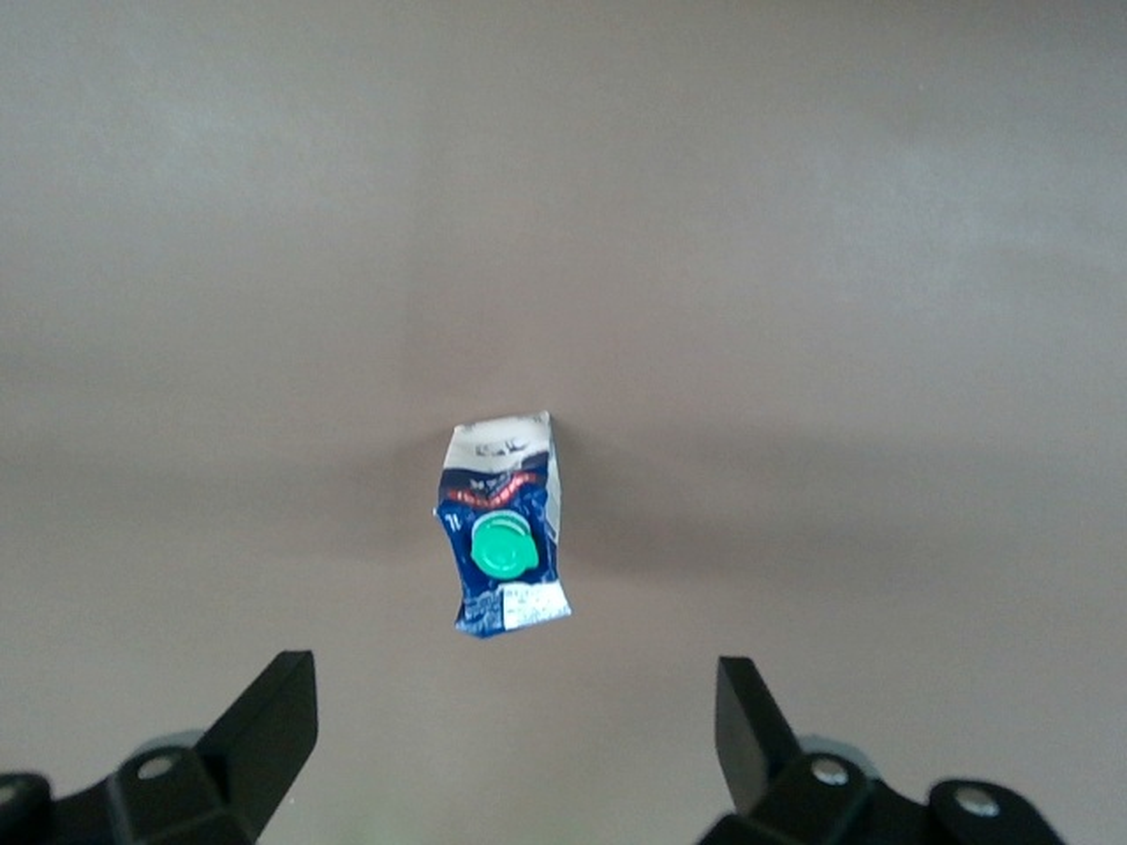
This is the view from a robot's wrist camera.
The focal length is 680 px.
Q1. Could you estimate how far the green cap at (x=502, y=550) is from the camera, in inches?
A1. Roughly 13.7 in.

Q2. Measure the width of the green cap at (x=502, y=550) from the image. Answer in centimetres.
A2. Roughly 3.3 cm.

